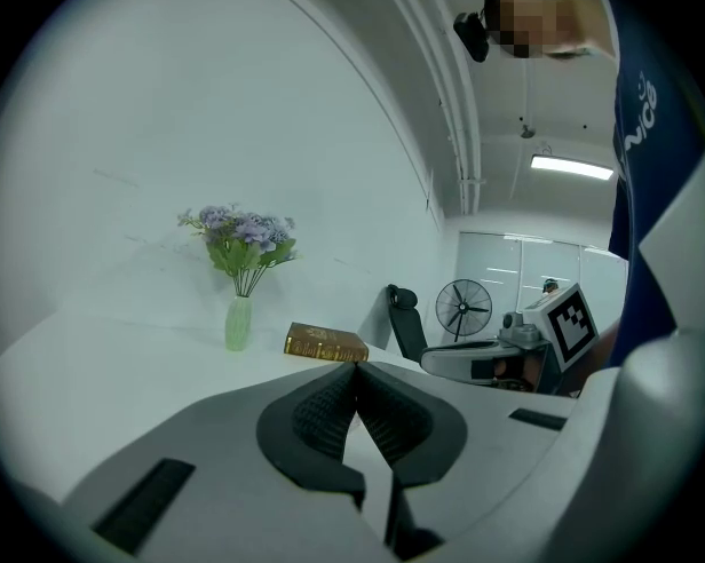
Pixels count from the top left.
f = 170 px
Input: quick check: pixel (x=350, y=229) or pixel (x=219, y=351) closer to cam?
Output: Pixel (x=219, y=351).
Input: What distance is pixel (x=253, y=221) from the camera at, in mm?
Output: Close to 319 millimeters.
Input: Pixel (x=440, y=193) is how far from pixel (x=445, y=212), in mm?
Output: The distance is about 681 millimeters.
